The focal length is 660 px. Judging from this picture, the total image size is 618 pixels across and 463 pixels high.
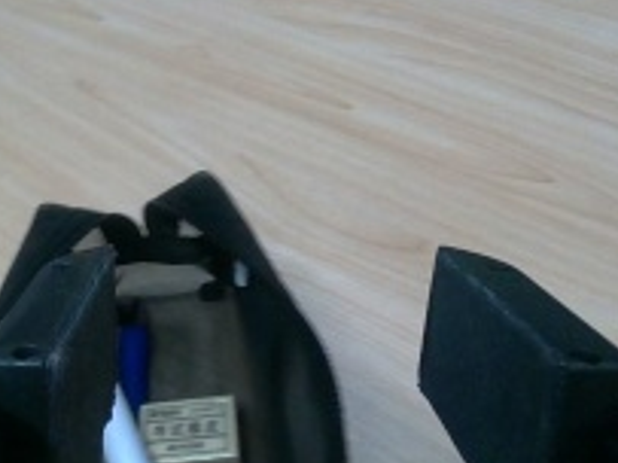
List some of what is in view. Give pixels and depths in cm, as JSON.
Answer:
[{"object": "small eraser", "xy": [190, 437], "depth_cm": 21.2}]

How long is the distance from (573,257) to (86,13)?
314 mm

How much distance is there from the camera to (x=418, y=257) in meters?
0.274

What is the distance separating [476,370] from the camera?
91 millimetres

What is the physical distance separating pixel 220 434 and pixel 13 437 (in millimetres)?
153

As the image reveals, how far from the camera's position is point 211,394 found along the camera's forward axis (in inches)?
9.16

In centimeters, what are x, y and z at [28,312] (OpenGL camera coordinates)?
(-3.5, -1.0, -7.8)

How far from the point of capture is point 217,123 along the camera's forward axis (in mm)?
334

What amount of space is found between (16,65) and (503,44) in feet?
0.892

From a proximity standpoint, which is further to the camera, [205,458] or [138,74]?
[138,74]

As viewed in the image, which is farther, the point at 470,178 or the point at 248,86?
the point at 248,86

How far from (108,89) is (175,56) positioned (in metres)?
0.044

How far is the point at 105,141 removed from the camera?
327 mm

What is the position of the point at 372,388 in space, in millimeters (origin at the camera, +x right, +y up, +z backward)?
(22, -55, -235)

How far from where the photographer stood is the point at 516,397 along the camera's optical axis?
0.270ft

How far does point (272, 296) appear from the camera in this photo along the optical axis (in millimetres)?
184

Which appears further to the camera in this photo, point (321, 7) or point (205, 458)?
point (321, 7)

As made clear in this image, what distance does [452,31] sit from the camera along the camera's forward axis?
38.0 centimetres
